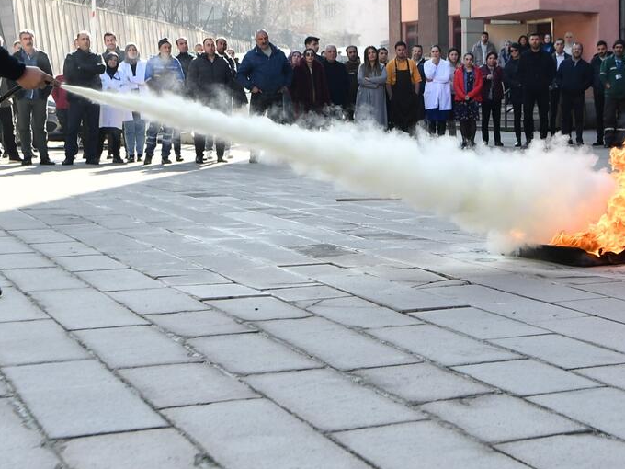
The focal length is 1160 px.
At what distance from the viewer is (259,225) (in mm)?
9690

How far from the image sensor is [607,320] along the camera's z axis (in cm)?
544

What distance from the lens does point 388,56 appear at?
20.0 metres

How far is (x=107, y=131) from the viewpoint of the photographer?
1884 cm

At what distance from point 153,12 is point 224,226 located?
45.0 m

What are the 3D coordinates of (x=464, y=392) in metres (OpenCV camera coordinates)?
(0.55, 0.57, 4.19)

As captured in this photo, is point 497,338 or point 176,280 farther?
point 176,280

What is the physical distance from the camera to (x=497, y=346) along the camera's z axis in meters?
4.93

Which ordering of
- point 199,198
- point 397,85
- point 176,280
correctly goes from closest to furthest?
point 176,280, point 199,198, point 397,85

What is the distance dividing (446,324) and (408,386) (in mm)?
1175

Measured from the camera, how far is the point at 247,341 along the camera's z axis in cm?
514

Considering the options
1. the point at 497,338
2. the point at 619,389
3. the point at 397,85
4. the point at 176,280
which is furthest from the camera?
the point at 397,85

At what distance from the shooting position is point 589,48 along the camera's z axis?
84.8 feet

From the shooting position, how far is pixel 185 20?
2231 inches

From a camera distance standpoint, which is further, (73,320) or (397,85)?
(397,85)

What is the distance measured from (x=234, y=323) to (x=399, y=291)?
3.74 feet

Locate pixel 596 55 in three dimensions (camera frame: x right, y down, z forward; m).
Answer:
(4.94, -3.11, 19.72)

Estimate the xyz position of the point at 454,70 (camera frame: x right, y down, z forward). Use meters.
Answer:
(2.37, -2.75, 19.22)

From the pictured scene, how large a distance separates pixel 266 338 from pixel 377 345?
20.2 inches

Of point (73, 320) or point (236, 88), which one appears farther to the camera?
point (236, 88)

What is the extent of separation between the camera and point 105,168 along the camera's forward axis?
701 inches

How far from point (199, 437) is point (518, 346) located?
5.63ft

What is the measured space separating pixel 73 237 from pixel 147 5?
4087cm
